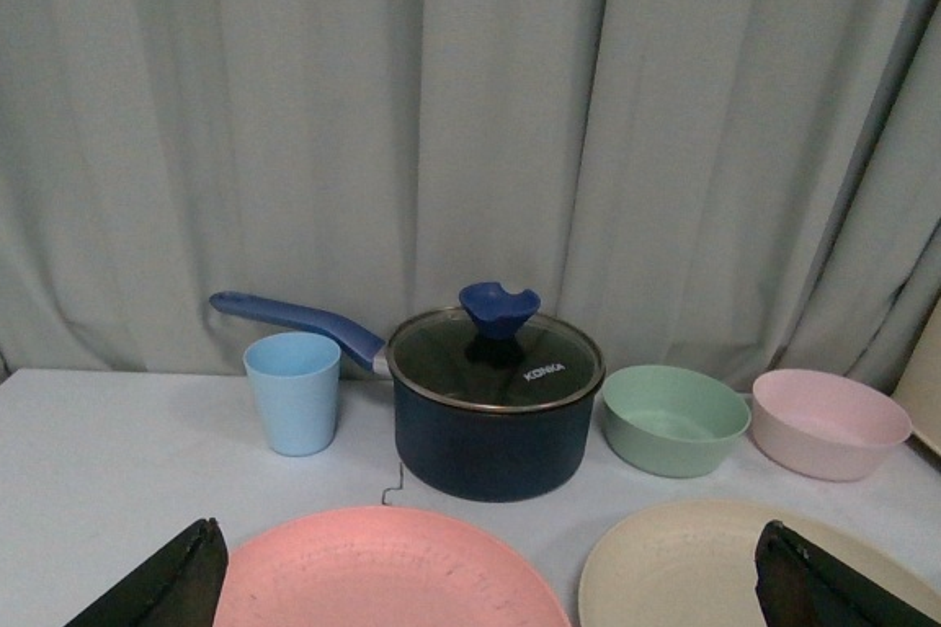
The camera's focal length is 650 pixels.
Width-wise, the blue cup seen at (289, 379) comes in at 65 millimetres.
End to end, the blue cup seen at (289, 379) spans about 102 millimetres.
